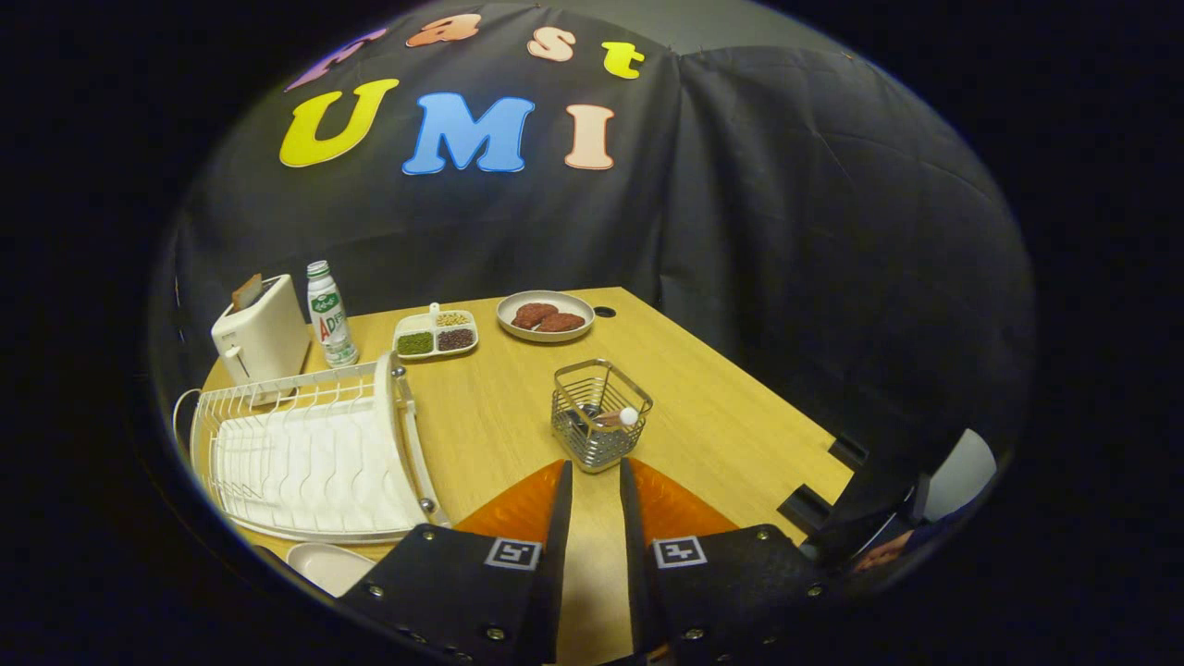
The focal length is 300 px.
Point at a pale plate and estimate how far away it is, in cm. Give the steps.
Position in the image: (565, 302)
Edges: (498, 316), (595, 316)
Apparent size = 595 - 498 = 97 px
Actual size ~ 20.0 cm
Depth = focal length * actual size / apparent size = 300 * 20.0 / 97 = 61.9 cm
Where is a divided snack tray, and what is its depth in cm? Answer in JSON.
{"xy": [413, 325], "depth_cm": 50.0}
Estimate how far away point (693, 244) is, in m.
0.935
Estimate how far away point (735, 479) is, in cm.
28.2
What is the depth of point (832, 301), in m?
0.613
